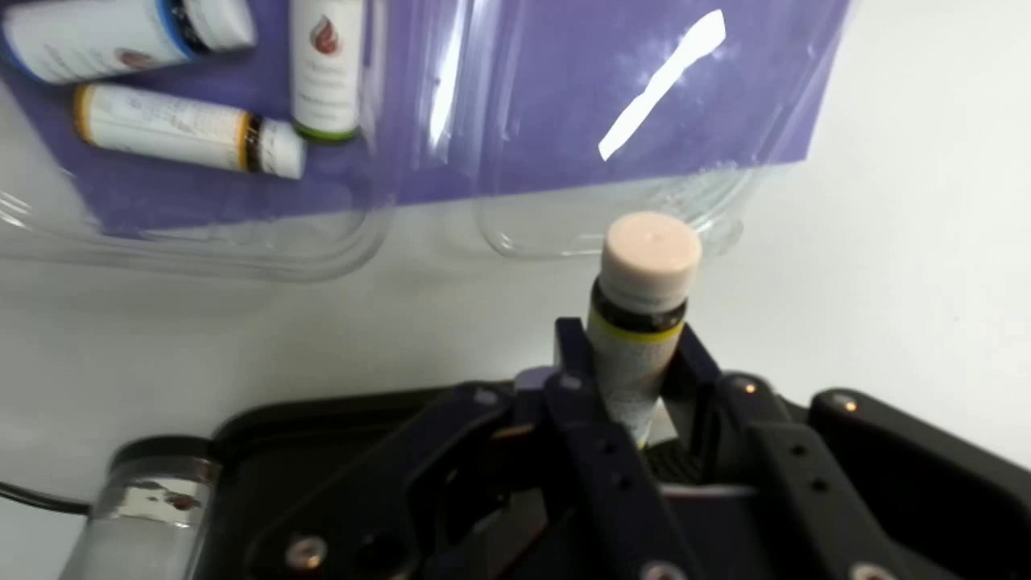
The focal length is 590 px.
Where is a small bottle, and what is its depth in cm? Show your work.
Location: (138, 122)
Endpoints: (184, 161), (195, 100)
Apparent span = √((195 − 184)² + (161 − 100)²) = 62 px
Real span ≈ 2.3 cm
Depth = focal length × real span / apparent span = 590 × 2.3 / 62 = 21.9 cm
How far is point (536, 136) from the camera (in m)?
0.256
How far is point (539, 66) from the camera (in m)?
0.235
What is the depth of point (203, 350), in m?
0.324
